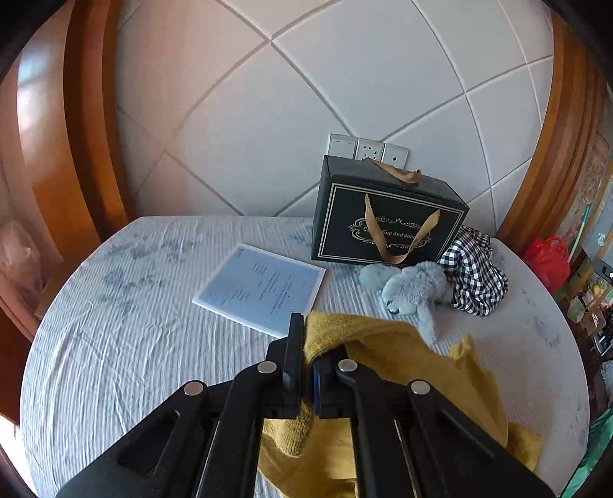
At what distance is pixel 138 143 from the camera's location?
0.52 metres

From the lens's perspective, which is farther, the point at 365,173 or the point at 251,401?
the point at 365,173

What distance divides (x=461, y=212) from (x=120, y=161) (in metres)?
0.87

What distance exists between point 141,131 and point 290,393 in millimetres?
763

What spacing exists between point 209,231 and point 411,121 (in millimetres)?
640

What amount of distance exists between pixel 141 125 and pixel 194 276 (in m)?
0.51

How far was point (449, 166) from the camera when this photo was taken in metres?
0.66

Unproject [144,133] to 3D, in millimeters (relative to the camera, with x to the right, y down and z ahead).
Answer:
(-466, -375, 500)

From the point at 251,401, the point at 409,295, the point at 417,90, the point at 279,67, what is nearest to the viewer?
the point at 251,401

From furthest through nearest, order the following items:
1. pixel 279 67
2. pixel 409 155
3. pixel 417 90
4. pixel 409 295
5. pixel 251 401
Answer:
pixel 409 155, pixel 417 90, pixel 279 67, pixel 409 295, pixel 251 401

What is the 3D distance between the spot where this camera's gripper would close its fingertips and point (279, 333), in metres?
0.23

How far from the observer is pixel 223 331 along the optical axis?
336 millimetres

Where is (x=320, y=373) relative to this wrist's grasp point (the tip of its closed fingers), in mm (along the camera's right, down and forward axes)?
(7, 6, -50)

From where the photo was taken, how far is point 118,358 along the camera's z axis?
263 millimetres

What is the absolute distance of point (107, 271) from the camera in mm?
378

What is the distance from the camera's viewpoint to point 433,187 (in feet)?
1.25

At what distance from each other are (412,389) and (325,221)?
35.8 cm

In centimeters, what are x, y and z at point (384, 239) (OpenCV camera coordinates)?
(13.6, -3.8, 38.4)

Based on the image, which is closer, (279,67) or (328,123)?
(279,67)

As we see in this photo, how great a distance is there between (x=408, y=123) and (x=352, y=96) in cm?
19.0

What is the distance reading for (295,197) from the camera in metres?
0.72

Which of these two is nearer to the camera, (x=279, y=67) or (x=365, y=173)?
(x=365, y=173)

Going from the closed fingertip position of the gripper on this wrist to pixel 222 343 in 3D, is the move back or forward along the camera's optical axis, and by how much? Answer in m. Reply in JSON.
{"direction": "forward", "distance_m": 0.192}

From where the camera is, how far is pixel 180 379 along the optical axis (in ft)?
0.88

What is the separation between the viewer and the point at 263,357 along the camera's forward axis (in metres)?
0.32

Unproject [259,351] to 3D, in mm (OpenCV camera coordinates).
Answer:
(-64, 131, 324)

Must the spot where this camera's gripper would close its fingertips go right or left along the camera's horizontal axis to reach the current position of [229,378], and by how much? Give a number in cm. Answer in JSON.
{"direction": "left", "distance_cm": 10.2}
